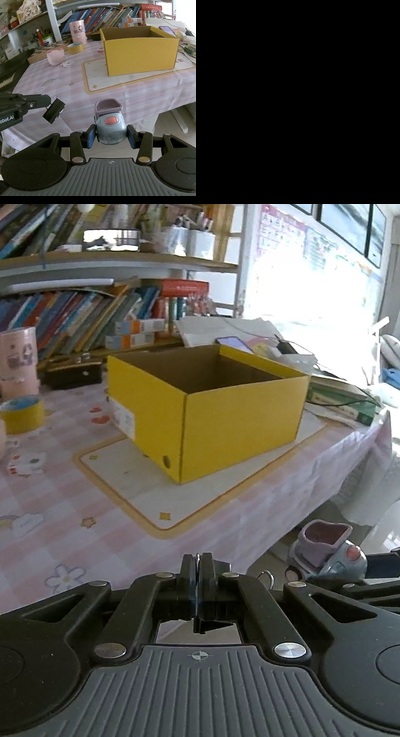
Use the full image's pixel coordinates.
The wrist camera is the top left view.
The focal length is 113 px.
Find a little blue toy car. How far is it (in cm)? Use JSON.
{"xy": [111, 128], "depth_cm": 11.6}
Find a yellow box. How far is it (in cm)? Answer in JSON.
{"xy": [140, 60], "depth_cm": 31.2}
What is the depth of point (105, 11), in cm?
64.0
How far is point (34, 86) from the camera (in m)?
0.366
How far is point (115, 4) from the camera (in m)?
0.603
